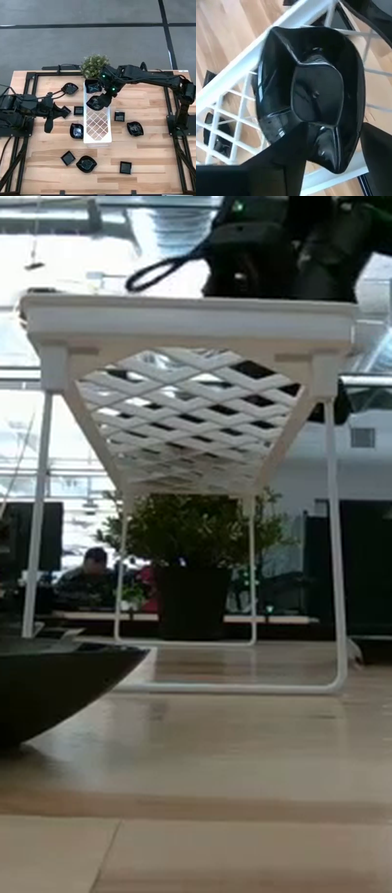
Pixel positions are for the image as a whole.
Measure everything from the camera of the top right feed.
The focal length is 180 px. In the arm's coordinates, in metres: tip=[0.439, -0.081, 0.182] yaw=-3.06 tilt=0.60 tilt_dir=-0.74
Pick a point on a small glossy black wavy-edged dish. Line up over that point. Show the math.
Small glossy black wavy-edged dish: at (308, 117)
Where the gripper would land: (335, 129)
Error right in the picture ~ -0.015 m
Error up in the picture ~ 0.006 m
Picture right, in the arm's axes = (cos(yaw), sin(yaw)) = (cos(-3.06), sin(-3.06)) = (-0.997, -0.082)
Picture up, in the arm's axes = (-sin(yaw), cos(yaw)) = (0.082, -0.997)
Move = error right * picture right + error up * picture up = -0.015 * (-0.997, -0.082) + 0.006 * (0.082, -0.997) = (0.015, -0.005) m
Goal = tip + move = (0.439, -0.081) + (0.015, -0.005) = (0.454, -0.086) m
Distance to move = sqrt(0.015**2 + (-0.005)**2) = 0.016 m
Already lined up (within 0.02 m)? 0.016 < 0.02, so yes
